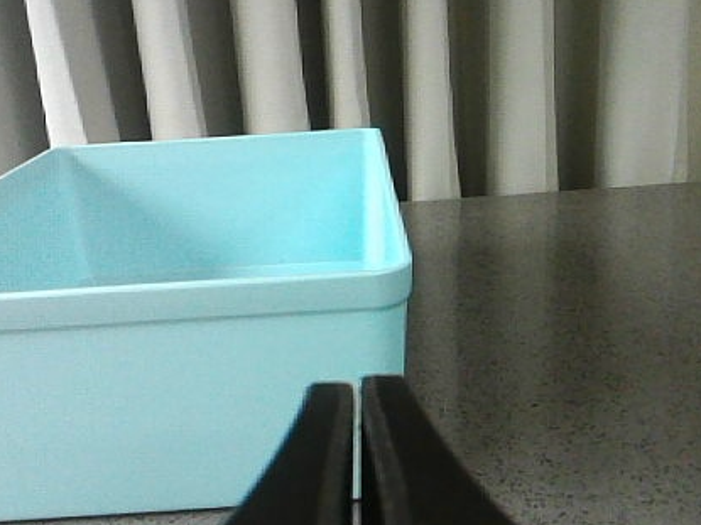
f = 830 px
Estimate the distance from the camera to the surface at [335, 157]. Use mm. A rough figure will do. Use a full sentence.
The surface at [335, 157] has a depth from the camera of 588 millimeters.
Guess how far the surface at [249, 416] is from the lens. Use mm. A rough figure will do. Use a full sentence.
The scene depth at the surface at [249, 416] is 321 millimeters.
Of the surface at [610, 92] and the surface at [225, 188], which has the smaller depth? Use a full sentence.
Comparing how far the surface at [610, 92] and the surface at [225, 188] are from the camera, the nearer is the surface at [225, 188].
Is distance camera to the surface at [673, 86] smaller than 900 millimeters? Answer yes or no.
yes
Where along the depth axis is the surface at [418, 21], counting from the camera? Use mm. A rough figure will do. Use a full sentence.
From the lens, the surface at [418, 21] is about 703 millimeters away.
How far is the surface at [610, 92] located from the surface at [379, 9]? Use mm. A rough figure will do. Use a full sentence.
Between the surface at [610, 92] and the surface at [379, 9], the distance is 219 millimeters.
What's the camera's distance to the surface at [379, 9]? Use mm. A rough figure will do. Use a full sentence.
Relative to the camera, the surface at [379, 9] sits at a depth of 721 millimeters.
